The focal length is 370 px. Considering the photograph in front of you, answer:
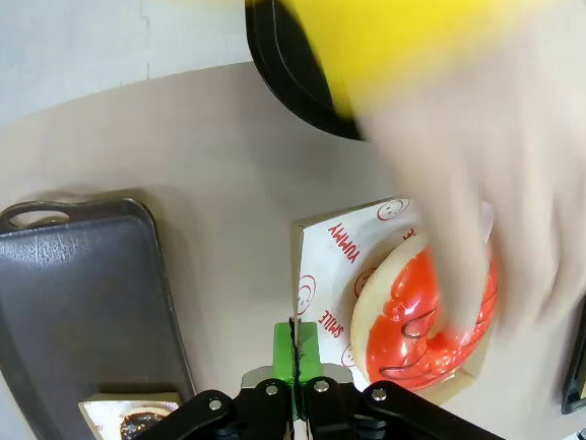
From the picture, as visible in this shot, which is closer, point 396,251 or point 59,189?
point 396,251

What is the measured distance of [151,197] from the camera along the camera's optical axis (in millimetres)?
331

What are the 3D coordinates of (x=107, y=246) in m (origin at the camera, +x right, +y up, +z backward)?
(-0.186, -0.025, -0.336)

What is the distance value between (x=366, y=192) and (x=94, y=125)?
0.270 metres

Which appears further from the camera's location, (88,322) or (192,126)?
(88,322)

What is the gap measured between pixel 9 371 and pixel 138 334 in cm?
22.6

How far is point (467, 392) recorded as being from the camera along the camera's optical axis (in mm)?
386

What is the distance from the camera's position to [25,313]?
13.74 inches

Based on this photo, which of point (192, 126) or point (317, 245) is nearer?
point (317, 245)

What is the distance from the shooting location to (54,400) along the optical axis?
1.234 feet

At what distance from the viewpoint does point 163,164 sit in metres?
0.325

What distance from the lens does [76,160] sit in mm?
322

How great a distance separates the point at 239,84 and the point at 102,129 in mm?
141

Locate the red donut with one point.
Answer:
(430, 323)

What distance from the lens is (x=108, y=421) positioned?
34.6 cm

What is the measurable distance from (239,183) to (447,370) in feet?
0.769

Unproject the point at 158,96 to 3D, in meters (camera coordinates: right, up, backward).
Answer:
(-0.124, 0.115, -0.313)

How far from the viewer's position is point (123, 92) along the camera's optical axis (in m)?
0.312
